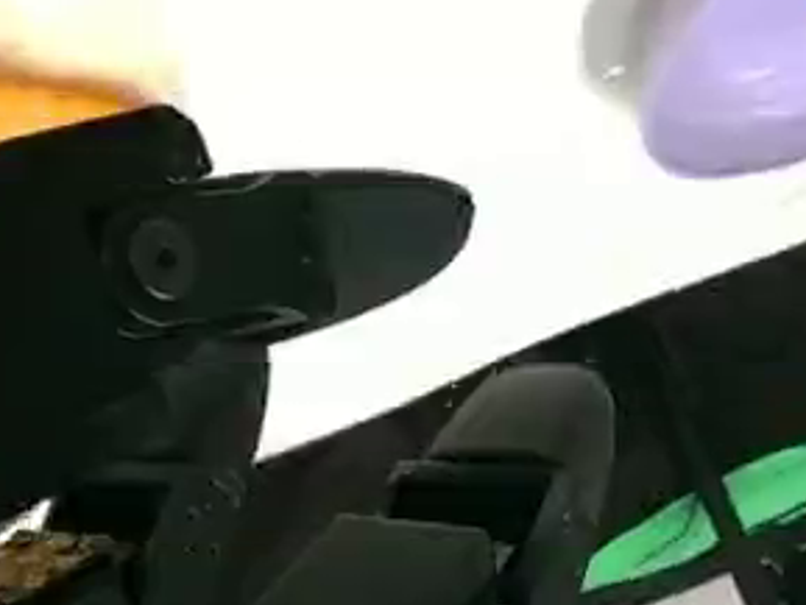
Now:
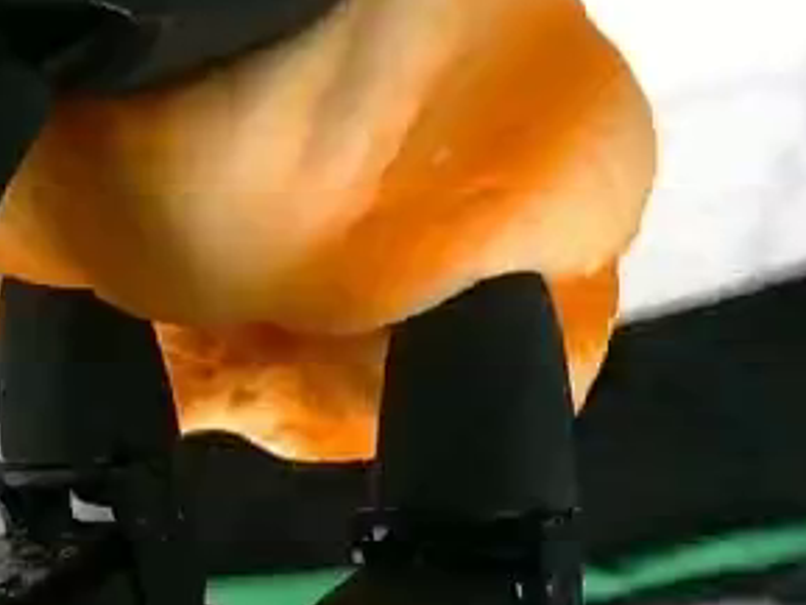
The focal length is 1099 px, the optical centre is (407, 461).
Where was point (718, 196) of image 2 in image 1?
[399, 334]
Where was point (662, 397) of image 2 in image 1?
[375, 499]
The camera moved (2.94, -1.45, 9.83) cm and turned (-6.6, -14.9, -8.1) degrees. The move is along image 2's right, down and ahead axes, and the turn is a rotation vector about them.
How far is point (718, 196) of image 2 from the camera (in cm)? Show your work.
In image 1: (399, 334)
Lens distortion: small
With the camera's turn undone = (399, 334) rotated by (6.6, 14.9, 8.1) degrees = (722, 217)
Disparity in y = 217 - 196 = 21 px
Pixels from centre = 217 - 461 = -244 px
Depth = (focal length · move down - pixels from centre · move ahead) / disparity = (1099 · (-1.45) - (-244) · 9.83) / 21 = (-1593.55 - (-2398.52)) / 21 = 804.97 / 21 = 38.3 cm
